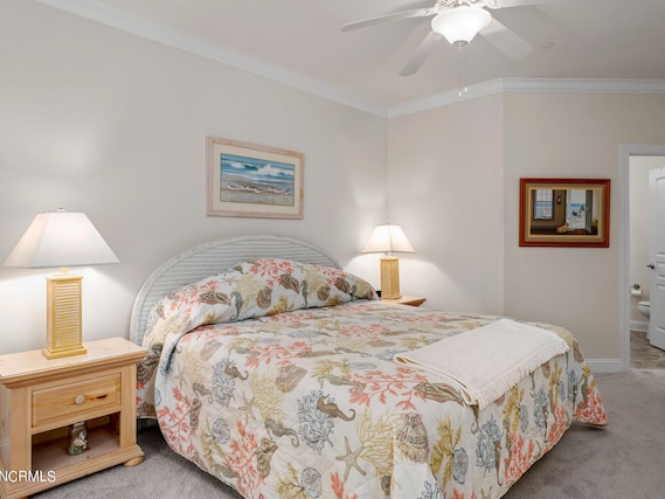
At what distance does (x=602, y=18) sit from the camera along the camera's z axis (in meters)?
2.66

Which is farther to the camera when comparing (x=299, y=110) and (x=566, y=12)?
(x=299, y=110)

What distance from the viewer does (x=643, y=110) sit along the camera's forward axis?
377 cm

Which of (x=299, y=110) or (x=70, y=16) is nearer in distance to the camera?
(x=70, y=16)

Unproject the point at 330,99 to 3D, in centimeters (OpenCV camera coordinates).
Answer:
(-2, -132, 388)

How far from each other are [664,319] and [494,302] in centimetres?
212

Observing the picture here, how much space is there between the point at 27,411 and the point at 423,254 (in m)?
3.36

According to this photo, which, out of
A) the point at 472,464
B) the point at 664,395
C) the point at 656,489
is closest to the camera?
the point at 472,464

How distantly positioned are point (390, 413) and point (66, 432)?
1.96 metres

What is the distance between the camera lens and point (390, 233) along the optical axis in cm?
414

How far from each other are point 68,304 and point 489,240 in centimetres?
322

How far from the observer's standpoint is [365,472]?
1358mm

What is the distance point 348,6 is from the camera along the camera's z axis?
2484 millimetres

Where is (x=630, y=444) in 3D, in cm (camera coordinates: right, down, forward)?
(167, 110, 249)

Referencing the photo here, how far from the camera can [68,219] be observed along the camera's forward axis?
2.08 meters

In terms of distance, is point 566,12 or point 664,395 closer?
point 566,12

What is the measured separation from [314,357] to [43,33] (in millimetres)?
2207

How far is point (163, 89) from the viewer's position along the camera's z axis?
2.77 m

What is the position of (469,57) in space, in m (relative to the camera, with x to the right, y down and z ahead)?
(1.02, -1.43, 3.28)

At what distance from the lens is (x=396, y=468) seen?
1.29m

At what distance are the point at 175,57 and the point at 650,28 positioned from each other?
3025mm

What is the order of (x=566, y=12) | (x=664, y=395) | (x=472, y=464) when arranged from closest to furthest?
(x=472, y=464)
(x=566, y=12)
(x=664, y=395)

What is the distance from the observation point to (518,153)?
3816 millimetres
